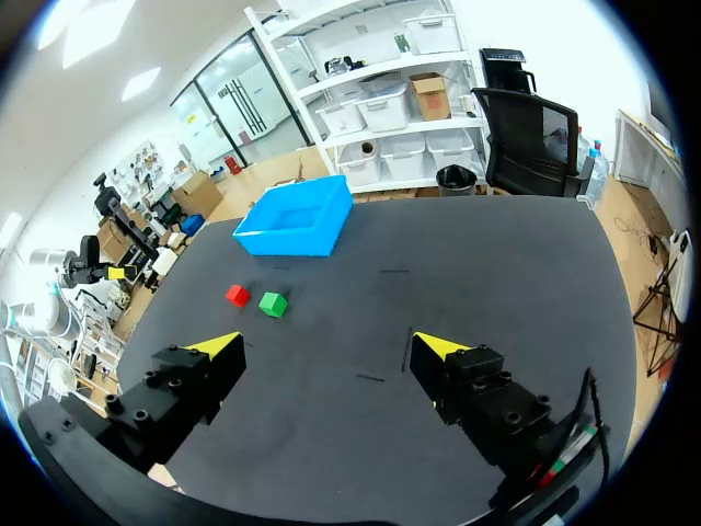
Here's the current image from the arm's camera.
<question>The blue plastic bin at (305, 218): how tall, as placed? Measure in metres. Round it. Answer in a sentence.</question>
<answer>It stands 0.07 meters high.</answer>
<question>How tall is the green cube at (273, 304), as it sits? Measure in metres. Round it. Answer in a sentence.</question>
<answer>I'd say 0.03 meters.</answer>
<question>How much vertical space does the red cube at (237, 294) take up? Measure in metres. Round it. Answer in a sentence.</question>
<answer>It stands 0.03 meters high.</answer>
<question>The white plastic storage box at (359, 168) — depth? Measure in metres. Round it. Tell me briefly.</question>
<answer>Somewhere near 1.53 meters.</answer>
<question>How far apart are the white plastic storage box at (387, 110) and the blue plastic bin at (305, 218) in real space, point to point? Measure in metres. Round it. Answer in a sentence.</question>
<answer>They're about 0.98 meters apart.</answer>
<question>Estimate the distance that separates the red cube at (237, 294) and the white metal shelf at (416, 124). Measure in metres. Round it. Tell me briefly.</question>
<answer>approx 1.28 meters</answer>
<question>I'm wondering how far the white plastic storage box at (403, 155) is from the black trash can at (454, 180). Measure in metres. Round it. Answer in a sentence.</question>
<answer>They're about 0.36 meters apart.</answer>
